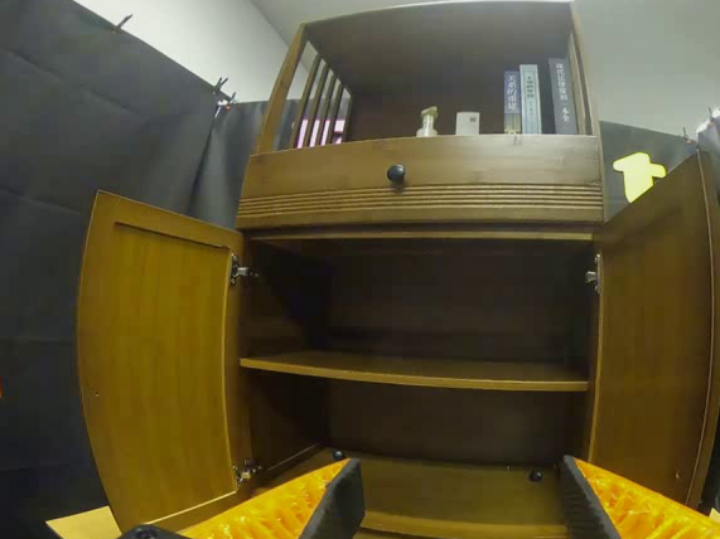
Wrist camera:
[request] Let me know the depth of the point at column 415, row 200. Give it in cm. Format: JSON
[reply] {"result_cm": 51.9}
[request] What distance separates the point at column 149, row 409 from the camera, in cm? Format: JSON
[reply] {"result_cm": 43.5}
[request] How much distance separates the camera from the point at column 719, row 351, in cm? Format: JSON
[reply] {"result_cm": 15.7}
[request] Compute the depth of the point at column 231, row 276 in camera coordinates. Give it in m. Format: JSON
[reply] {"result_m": 0.589}
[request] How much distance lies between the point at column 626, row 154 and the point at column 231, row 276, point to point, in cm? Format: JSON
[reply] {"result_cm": 141.8}
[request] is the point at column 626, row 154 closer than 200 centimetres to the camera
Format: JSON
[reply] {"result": true}
